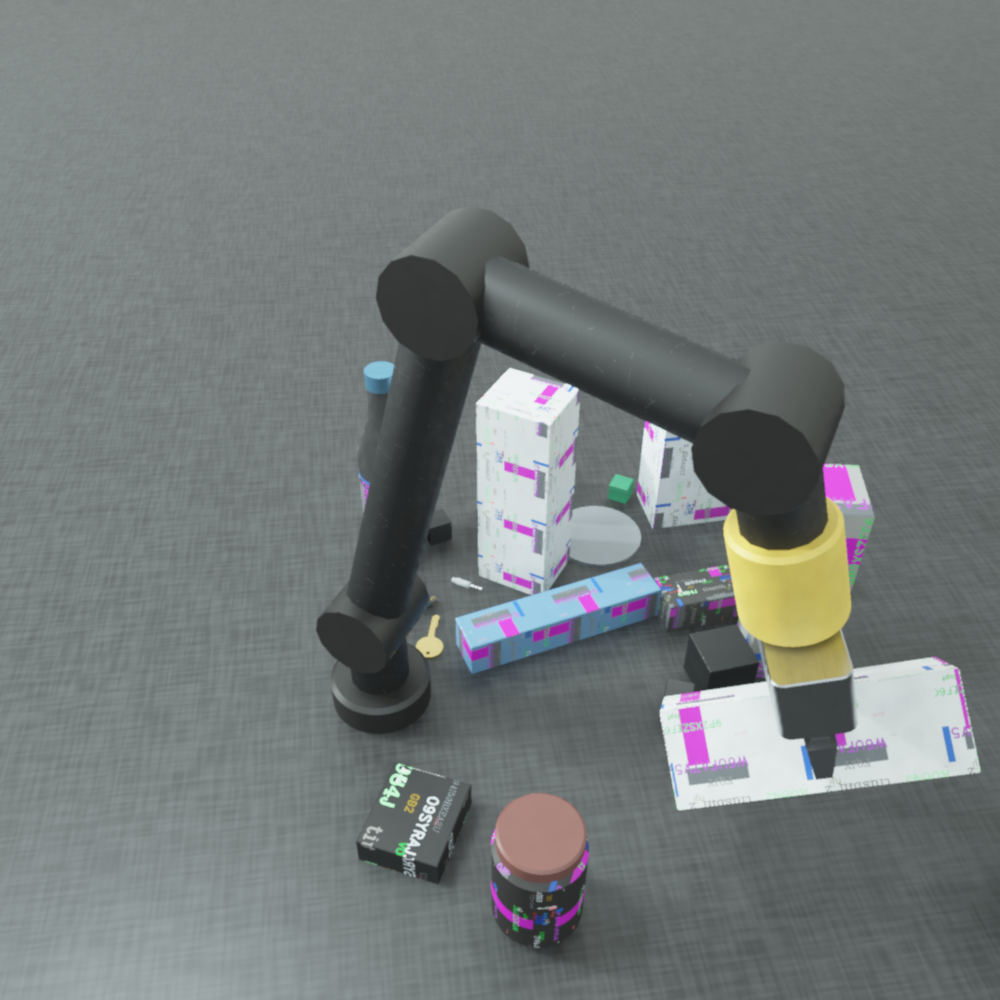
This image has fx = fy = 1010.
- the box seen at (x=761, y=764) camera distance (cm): 70.1
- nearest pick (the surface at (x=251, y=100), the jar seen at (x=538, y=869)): jar seen at (x=538, y=869)
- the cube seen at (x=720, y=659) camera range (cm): 91.7
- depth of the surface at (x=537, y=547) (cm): 99.9
